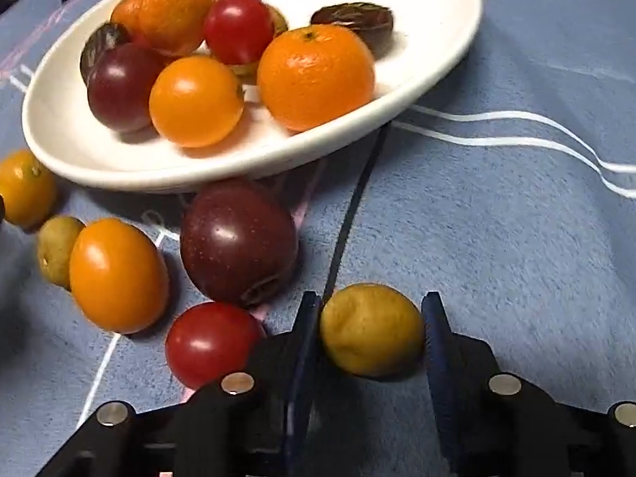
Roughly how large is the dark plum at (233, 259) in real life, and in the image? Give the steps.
Actual size ≈ 3.7 cm
Endpoints: (223, 301), (254, 182)
Apparent size = √((254 − 223)² + (301 − 182)²) = 123 px
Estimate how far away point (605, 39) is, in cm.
22.6
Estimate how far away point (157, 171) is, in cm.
12.2
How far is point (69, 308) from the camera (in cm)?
13.2
